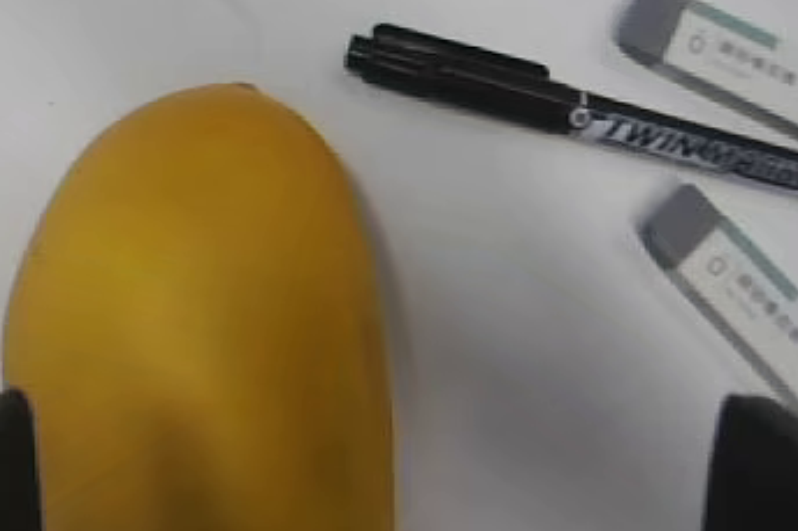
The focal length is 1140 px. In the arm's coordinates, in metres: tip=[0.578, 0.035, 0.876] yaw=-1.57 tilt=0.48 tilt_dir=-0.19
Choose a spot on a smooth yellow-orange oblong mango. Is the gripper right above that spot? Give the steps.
Smooth yellow-orange oblong mango: at (196, 335)
Spot straight below the gripper: (323, 416)
Offset right in the picture ≈ -0.020 m
Offset up in the picture ≈ 0.012 m
Picture right, in the arm's axes = (cos(yaw), sin(yaw)) = (cos(-1.57), sin(-1.57)) = (0.001, -1.000)
Picture up, in the arm's axes = (-sin(yaw), cos(yaw)) = (1.000, 0.001)
Move = offset right × picture right + offset up × picture up = -0.020 × (0.001, -1.000) + 0.012 × (1.000, 0.001) = (0.012, 0.020) m
Goal = tip + move = (0.578, 0.035) + (0.012, 0.020) = (0.590, 0.055) m
Distance to move = √(0.012² + 0.020²) = 0.023 m
Lined up (within 0.02 m)? 0.023 ≥ 0.02, so no
